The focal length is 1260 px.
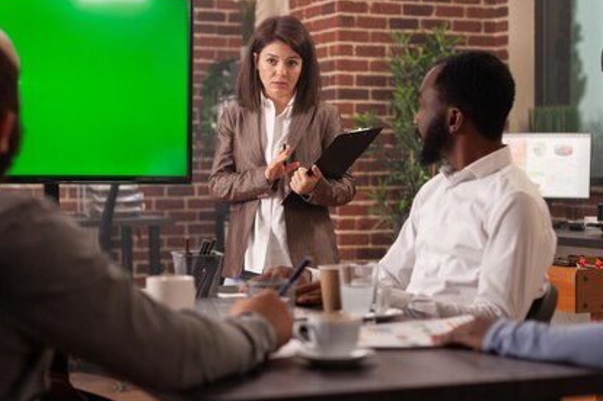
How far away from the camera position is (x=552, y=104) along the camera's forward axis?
7113 mm

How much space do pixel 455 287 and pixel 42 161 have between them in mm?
1118

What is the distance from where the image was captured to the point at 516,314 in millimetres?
2553

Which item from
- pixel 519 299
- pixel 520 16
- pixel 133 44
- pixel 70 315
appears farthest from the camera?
pixel 520 16

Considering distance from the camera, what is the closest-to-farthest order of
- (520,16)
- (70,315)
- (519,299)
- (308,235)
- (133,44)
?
(70,315)
(519,299)
(133,44)
(308,235)
(520,16)

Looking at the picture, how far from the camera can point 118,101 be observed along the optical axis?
3318 millimetres

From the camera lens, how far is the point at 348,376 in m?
1.79

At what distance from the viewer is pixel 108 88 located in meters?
3.30

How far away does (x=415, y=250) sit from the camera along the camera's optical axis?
10.2ft

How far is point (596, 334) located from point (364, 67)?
16.5ft

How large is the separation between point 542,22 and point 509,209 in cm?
477

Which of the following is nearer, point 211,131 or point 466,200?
point 466,200

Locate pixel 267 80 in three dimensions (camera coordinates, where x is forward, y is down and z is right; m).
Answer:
(4.29, -0.41, -0.12)

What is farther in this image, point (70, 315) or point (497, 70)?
point (497, 70)

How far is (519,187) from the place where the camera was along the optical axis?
267 cm

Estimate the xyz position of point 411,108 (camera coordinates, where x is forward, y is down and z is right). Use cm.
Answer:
(675, -49, 59)

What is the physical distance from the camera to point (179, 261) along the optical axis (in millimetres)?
2574

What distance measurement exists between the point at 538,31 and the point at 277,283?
17.1 feet

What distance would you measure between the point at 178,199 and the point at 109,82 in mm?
5658

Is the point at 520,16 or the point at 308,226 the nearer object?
the point at 308,226

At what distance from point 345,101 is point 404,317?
4305 millimetres

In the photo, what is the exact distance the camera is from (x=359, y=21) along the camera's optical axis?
6.81m

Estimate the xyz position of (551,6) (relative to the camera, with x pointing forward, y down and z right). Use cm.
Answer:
(713, -110, 142)
